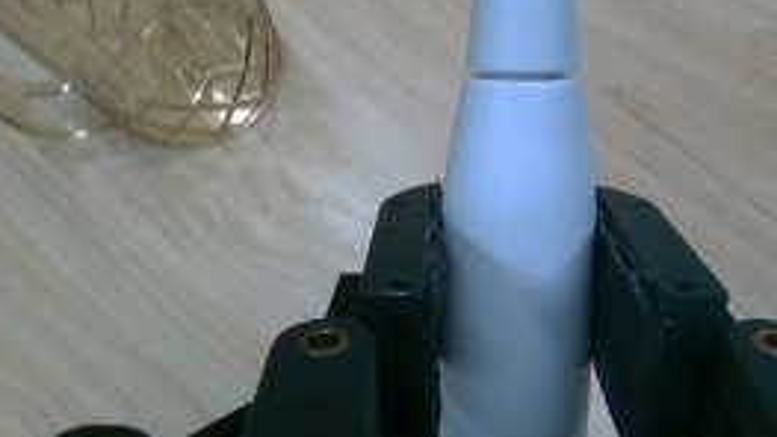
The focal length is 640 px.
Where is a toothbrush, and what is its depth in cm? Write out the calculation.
Location: (521, 190)
Edge pixels: (444, 197), (595, 197)
Apparent size = 595 - 444 = 151 px
Physical size ≈ 2.1 cm
Depth = focal length * physical size / apparent size = 640 * 2.1 / 151 = 8.9 cm
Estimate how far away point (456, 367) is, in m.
0.094
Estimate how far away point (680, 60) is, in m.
0.251
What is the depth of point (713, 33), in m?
0.255
